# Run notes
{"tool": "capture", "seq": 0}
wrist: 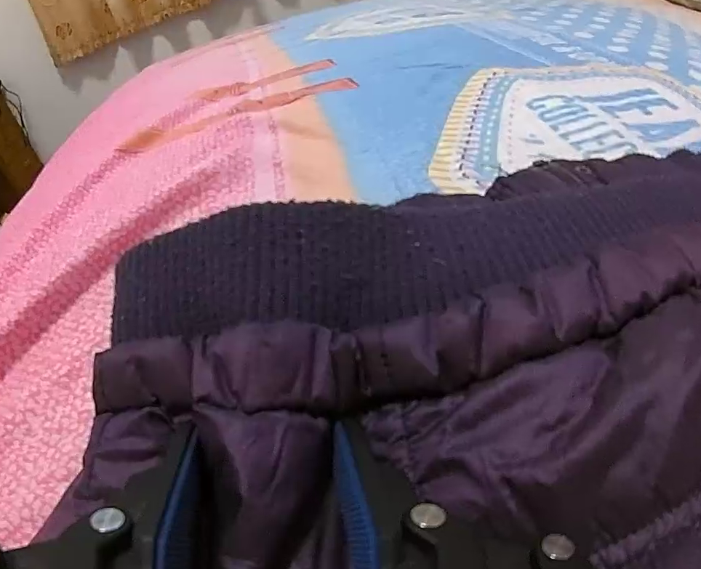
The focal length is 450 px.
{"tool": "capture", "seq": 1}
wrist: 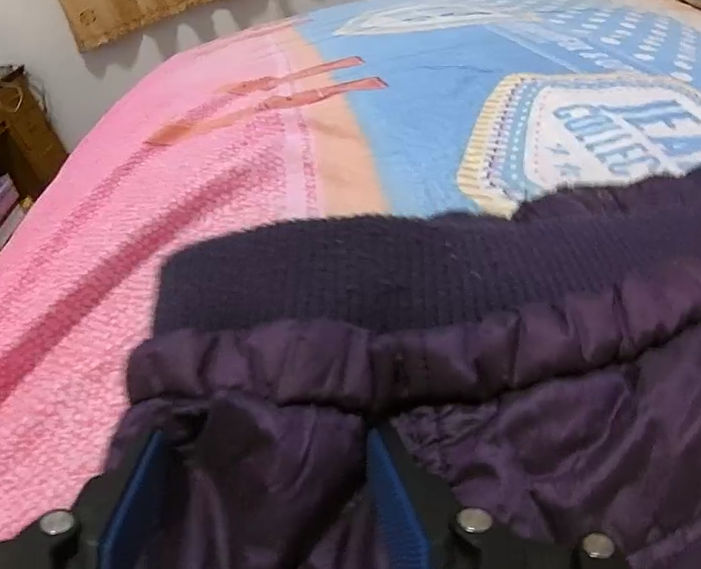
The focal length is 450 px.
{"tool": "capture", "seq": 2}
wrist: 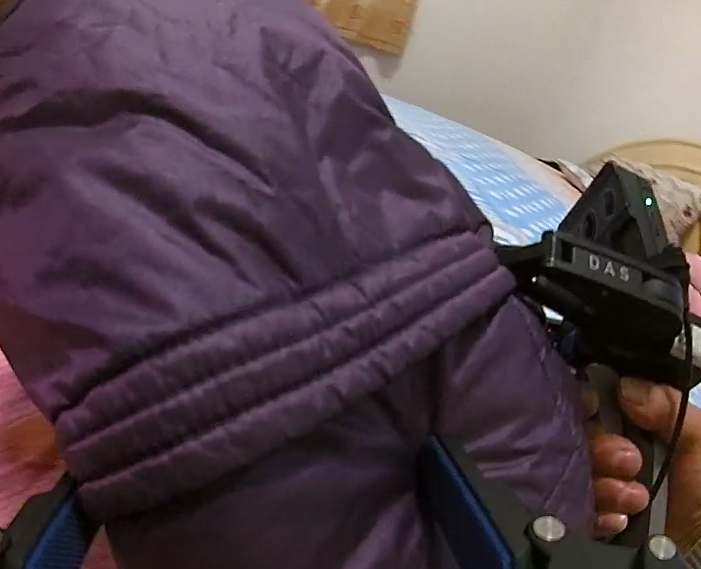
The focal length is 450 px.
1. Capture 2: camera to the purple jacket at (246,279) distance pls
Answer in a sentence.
I'd say 8.3 cm.
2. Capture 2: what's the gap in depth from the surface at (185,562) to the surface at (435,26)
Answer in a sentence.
The gap is 178.0 cm.
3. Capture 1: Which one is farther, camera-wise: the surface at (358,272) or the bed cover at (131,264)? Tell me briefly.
The bed cover at (131,264).
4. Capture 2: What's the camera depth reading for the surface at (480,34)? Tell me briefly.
Roughly 188.9 cm.
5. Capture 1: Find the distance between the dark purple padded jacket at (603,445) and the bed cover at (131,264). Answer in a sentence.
My estimate is 25.4 cm.
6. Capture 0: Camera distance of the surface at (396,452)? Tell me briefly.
11.5 cm or so.
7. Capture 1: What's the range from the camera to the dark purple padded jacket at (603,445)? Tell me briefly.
11.2 cm or so.
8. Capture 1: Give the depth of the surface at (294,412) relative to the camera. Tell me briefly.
Somewhere near 11.2 cm.
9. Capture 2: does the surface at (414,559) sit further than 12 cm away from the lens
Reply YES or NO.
NO
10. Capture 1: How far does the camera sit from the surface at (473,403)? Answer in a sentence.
The surface at (473,403) sits about 13.1 cm away.
